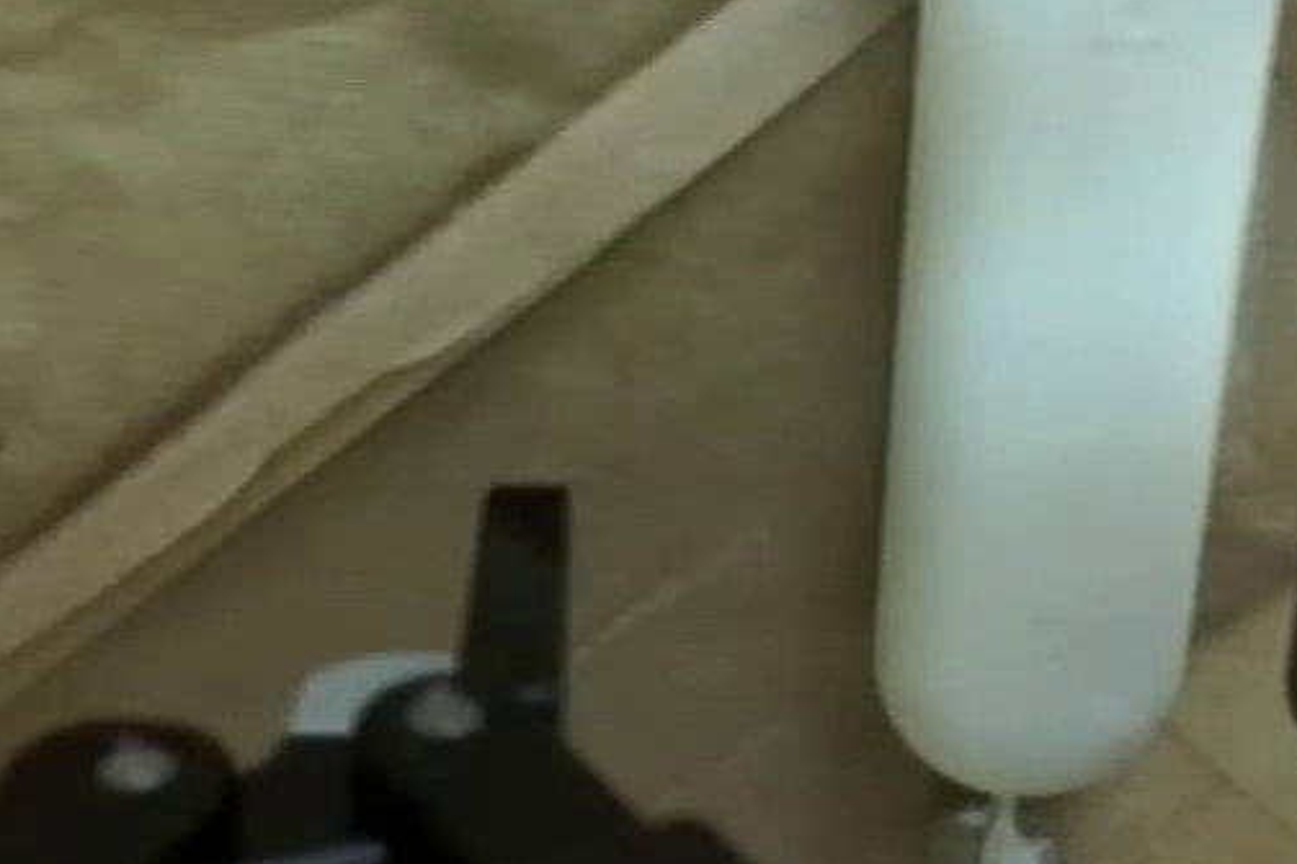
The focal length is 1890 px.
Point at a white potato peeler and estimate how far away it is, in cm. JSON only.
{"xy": [1102, 150], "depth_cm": 15.6}
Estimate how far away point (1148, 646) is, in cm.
17.5
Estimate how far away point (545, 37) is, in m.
0.16
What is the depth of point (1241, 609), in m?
0.19
